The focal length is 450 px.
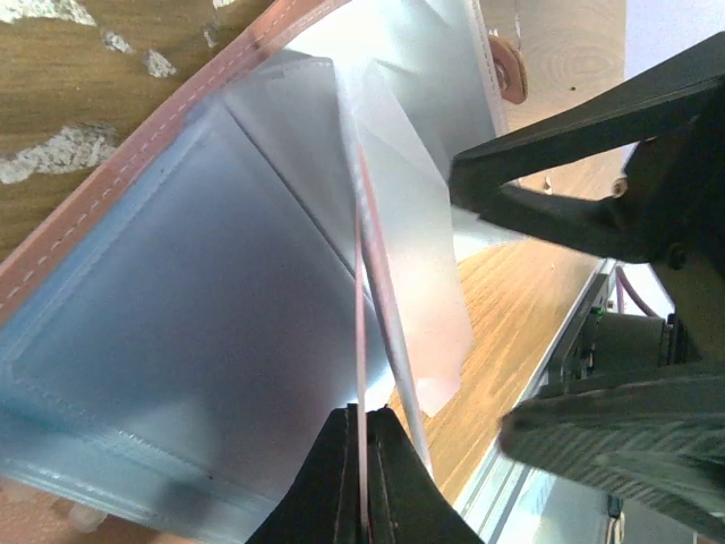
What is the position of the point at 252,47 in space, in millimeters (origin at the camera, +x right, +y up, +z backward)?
(-24, 51, -97)

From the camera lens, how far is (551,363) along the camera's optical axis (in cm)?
34.6

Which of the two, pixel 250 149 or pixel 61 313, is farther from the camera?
pixel 250 149

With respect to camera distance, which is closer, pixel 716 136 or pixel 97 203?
pixel 97 203

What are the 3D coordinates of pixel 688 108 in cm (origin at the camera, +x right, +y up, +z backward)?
(7.8, 4.0, -10.5)

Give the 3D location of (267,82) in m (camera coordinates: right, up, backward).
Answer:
(-0.020, 0.043, -0.097)

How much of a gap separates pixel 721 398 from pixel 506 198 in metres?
0.071

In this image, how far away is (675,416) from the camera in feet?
0.207

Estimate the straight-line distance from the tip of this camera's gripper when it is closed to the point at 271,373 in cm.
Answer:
3.0

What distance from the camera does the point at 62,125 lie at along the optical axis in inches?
2.89

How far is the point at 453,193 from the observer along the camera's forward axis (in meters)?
0.120

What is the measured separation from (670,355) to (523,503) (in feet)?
0.570

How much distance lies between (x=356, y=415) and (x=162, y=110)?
0.231ft

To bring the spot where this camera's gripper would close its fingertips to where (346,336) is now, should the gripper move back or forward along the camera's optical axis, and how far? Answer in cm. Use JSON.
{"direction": "forward", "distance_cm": 3.5}

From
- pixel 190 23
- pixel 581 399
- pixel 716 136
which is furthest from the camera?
pixel 716 136

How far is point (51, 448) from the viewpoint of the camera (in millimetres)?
76

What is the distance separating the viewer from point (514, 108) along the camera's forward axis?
0.784 feet

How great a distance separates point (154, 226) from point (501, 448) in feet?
0.241

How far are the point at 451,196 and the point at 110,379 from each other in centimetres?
9.2

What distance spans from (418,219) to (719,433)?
0.257ft

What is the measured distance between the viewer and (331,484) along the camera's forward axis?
6.3 cm

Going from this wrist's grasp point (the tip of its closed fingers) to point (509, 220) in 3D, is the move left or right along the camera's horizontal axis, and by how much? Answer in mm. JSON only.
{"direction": "right", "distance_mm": 42}

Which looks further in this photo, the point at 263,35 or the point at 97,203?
the point at 263,35

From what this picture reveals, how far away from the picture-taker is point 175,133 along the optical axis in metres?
0.085

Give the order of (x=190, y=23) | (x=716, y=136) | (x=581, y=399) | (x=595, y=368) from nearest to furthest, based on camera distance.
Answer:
1. (x=581, y=399)
2. (x=190, y=23)
3. (x=716, y=136)
4. (x=595, y=368)

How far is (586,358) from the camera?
39.1 centimetres

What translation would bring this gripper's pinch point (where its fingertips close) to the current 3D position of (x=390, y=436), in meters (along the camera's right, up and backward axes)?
(0.004, 0.006, 0.018)
